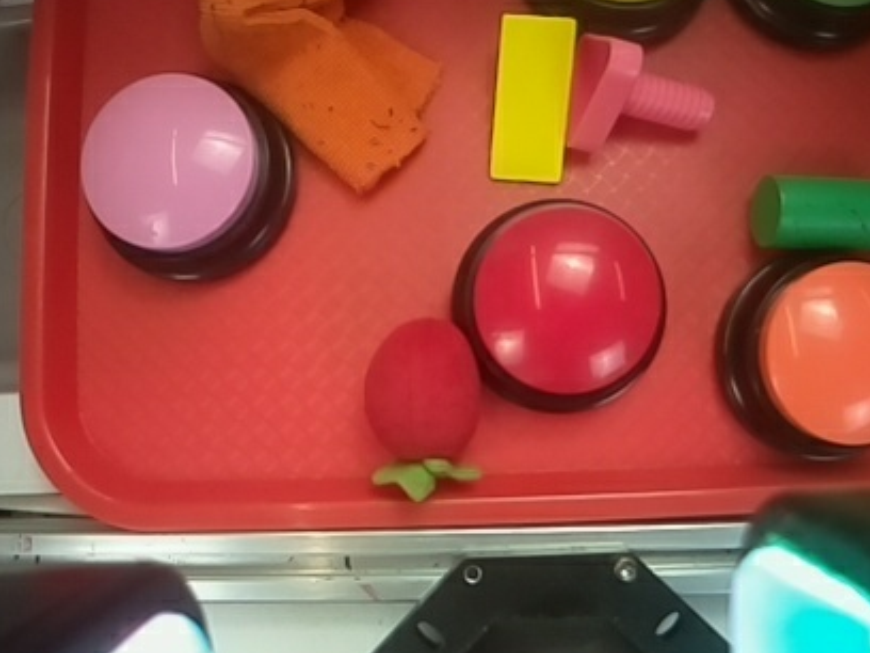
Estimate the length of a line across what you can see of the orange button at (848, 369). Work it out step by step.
Actual size ≈ 7.0 cm
Edges: (848, 263), (848, 444)
Apparent size = 444 - 263 = 181 px
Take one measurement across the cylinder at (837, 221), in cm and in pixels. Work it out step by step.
Actual size ≈ 2.7 cm
Edges: (837, 247), (838, 179)
Apparent size = √((838 - 837)² + (247 - 179)²) = 68 px
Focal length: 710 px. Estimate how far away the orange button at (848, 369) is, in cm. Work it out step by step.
Distance = focal length · actual size / apparent size = 710 · 7.0 / 181 = 27.5 cm
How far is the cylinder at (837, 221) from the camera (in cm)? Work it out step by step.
Distance = focal length · actual size / apparent size = 710 · 2.7 / 68 = 28.2 cm
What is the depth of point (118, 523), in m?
0.28
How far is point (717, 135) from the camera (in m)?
0.30
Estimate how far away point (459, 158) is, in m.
0.30
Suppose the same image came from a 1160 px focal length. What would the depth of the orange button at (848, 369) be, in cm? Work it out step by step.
Distance = focal length · actual size / apparent size = 1160 · 7.0 / 181 = 44.9 cm
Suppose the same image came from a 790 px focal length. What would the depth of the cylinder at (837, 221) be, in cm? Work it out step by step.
Distance = focal length · actual size / apparent size = 790 · 2.7 / 68 = 31.4 cm
